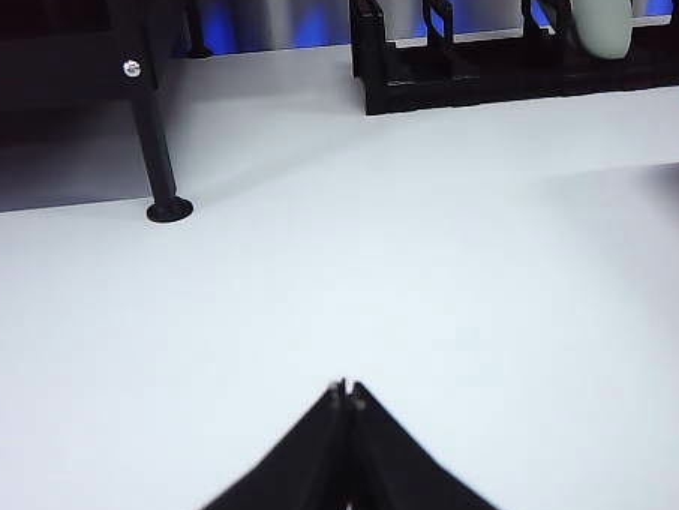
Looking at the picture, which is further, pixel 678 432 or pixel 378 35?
pixel 378 35

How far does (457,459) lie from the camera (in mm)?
252

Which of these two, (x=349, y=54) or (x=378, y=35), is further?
(x=349, y=54)

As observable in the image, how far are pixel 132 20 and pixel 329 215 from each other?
15.2cm

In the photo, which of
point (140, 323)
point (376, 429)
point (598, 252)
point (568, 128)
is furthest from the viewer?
point (568, 128)

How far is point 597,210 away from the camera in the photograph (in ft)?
1.317

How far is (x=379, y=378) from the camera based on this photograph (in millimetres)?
291

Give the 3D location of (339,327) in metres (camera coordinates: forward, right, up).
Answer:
(0.322, 0.000, -0.035)

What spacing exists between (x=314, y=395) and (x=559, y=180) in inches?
9.49

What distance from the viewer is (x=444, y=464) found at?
0.251m

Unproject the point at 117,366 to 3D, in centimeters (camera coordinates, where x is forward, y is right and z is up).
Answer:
(30.8, -10.0, -5.1)

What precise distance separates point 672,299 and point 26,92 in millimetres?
342

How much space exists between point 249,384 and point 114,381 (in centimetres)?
6.0

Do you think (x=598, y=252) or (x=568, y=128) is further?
(x=568, y=128)

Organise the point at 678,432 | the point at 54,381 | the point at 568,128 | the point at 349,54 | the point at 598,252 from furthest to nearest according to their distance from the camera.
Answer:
the point at 349,54, the point at 568,128, the point at 598,252, the point at 54,381, the point at 678,432

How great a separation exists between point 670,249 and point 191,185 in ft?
0.981

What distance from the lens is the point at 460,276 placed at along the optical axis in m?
0.353

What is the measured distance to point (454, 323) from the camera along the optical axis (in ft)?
1.051

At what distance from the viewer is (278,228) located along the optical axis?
0.407 metres

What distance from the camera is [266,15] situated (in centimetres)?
73.3

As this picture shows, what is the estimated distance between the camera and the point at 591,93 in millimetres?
567

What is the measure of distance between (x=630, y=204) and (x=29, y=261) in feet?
1.154

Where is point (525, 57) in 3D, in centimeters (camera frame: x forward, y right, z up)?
(59.2, 16.1, 17.0)
